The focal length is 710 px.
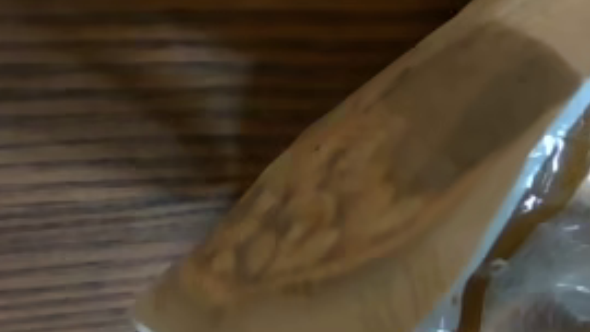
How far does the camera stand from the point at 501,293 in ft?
0.265

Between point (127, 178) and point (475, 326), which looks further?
point (127, 178)

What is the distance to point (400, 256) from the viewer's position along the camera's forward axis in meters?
0.068

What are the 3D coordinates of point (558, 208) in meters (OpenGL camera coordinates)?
(0.029, -0.005, -0.075)

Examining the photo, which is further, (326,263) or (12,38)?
(12,38)

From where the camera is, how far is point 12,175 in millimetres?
110

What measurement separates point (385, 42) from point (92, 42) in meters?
0.038

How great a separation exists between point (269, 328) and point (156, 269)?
53 mm

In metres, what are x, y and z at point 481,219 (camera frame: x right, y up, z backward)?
(0.018, -0.005, -0.065)

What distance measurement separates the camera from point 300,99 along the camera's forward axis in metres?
0.101

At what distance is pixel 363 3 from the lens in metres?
0.092

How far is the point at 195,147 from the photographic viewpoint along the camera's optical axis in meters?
0.107

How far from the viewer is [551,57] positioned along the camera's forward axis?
0.221ft

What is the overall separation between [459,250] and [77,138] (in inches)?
2.42

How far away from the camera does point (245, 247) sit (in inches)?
3.09

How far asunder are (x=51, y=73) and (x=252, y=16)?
0.028 meters

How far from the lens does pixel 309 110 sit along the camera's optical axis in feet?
0.335

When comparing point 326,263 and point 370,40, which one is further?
point 370,40

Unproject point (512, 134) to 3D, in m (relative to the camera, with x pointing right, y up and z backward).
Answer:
(0.021, 0.003, -0.066)
